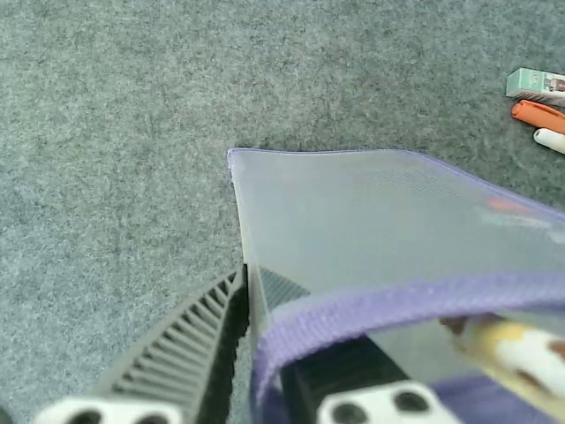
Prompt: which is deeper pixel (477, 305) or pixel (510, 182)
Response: Pixel (510, 182).

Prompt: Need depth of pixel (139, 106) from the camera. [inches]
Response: ~11.1 inches.

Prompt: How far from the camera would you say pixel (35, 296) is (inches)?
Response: ~10.5 inches.

